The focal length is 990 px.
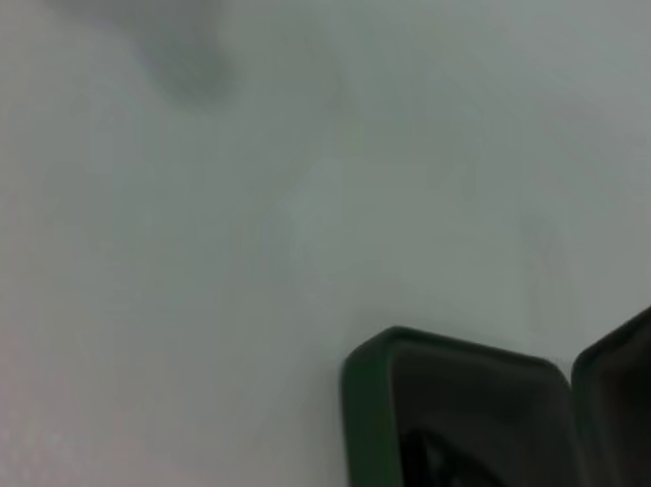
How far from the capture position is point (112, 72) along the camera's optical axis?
210mm

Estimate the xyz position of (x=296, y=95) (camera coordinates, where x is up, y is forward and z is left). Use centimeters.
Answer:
(3.7, 24.3, 0.7)

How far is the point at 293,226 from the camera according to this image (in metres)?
0.225

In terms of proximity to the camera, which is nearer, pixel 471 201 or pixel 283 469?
pixel 283 469

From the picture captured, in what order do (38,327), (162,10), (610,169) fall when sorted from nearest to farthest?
(38,327) → (162,10) → (610,169)

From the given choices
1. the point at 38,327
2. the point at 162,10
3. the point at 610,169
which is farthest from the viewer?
the point at 610,169

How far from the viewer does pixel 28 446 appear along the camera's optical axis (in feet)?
0.550

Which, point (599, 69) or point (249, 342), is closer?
point (249, 342)

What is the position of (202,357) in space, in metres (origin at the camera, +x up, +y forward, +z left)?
(-0.022, 0.196, 0.024)

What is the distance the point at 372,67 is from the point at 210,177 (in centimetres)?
7.2

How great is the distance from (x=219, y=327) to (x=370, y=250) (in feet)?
0.167

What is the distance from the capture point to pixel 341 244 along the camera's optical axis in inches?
9.13

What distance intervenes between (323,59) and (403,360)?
0.285 ft

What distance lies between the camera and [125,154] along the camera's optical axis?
0.203 metres

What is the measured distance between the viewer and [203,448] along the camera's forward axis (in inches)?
7.40

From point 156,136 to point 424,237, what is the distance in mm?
77

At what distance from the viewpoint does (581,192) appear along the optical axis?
1.011 ft

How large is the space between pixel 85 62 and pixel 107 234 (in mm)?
39

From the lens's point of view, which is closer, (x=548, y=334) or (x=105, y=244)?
(x=105, y=244)

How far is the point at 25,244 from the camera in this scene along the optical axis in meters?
0.182

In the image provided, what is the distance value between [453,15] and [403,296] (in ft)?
0.357

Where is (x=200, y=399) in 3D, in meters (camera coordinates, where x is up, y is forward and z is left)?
(-0.030, 0.192, 0.024)

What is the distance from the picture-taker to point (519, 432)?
0.225 metres
